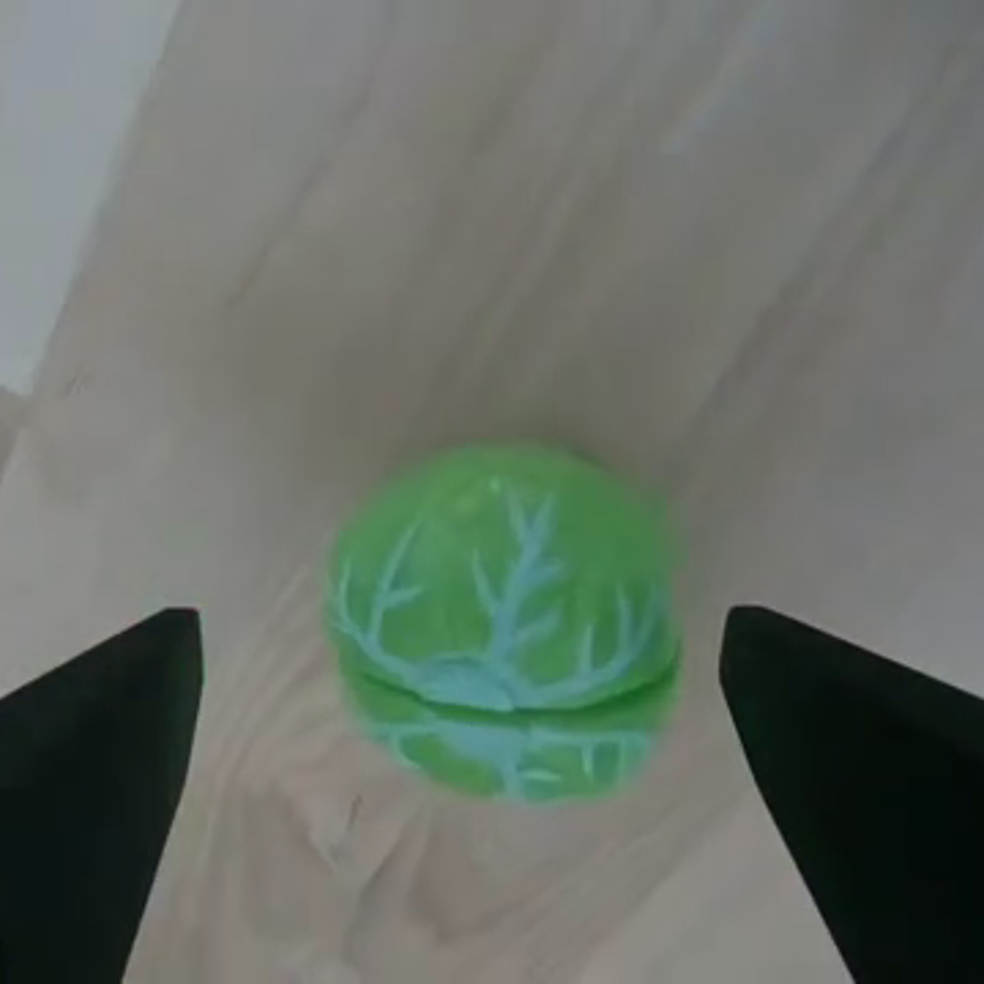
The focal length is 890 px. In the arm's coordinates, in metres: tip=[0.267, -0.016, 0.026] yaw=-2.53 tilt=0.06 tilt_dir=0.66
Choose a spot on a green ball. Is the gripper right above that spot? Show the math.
Green ball: pixel (501, 613)
Where the gripper would land: (472, 655)
Offset right in the picture ≈ 0.003 m
Offset up in the picture ≈ 0.006 m
Picture right, in the arm's axes = (cos(yaw), sin(yaw)) = (cos(-2.53), sin(-2.53)) = (-0.819, -0.574)
Picture up, in the arm's axes = (-sin(yaw), cos(yaw)) = (0.574, -0.819)
Move = offset right × picture right + offset up × picture up = 0.003 × (-0.819, -0.574) + 0.006 × (0.574, -0.819) = (0.001, -0.007) m
Goal = tip + move = (0.267, -0.016) + (0.001, -0.007) = (0.268, -0.023) m
Distance to move = √(0.001² + (-0.007)²) = 0.007 m
Lined up (within 0.02 m)? 0.007 < 0.02, so yes
